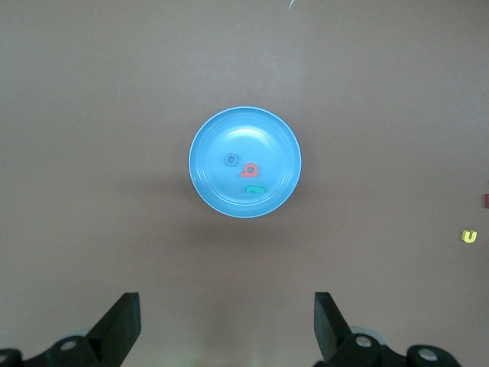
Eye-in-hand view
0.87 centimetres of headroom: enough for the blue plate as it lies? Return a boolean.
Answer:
False
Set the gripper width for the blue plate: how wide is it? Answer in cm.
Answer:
19.8 centimetres.
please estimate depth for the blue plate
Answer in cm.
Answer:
53.9 centimetres.
